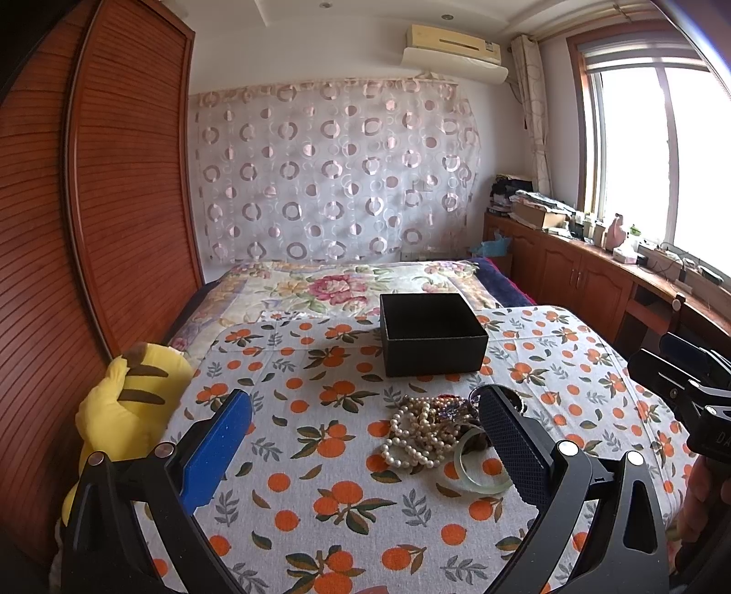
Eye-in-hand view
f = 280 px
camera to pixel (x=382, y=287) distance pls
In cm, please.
127 centimetres
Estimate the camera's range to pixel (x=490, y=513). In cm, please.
17 centimetres
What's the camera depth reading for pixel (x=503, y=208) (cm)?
200 centimetres
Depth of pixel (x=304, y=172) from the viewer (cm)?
190 centimetres
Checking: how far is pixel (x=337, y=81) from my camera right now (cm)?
159 centimetres
